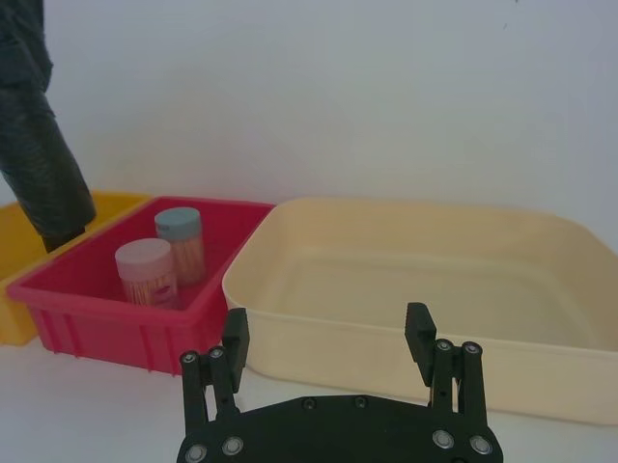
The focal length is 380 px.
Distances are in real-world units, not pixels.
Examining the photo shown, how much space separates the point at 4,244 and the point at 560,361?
2.026 ft

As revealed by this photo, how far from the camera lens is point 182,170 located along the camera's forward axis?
22.32 inches

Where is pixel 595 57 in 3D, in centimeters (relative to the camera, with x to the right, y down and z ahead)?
(30.8, -18.7, 40.6)

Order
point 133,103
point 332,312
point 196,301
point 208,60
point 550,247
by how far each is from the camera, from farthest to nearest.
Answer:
point 133,103 > point 208,60 > point 550,247 > point 332,312 > point 196,301

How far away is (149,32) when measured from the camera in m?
0.493

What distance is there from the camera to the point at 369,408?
0.109 m

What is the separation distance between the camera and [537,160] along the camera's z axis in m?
0.460

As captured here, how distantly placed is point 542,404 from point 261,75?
0.452 m

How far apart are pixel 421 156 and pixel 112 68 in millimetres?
439

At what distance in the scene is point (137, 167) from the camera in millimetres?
582

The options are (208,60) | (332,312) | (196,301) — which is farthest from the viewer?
(208,60)

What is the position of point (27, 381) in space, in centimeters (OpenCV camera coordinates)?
(-24.1, 12.9, 32.3)

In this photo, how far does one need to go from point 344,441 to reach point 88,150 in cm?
63.1

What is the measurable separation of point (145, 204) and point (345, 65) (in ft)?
1.016

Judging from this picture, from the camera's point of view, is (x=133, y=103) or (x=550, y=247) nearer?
(x=550, y=247)

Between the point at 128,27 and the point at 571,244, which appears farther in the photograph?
the point at 128,27

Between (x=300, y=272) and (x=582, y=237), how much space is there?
0.319m

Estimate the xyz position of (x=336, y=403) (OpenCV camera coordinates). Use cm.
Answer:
(0.8, 5.1, 11.1)

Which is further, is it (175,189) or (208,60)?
(175,189)

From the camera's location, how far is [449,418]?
10.5cm

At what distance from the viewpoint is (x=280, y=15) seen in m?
0.452

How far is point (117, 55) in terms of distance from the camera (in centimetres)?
51.5

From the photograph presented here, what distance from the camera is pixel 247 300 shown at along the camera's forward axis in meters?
0.377
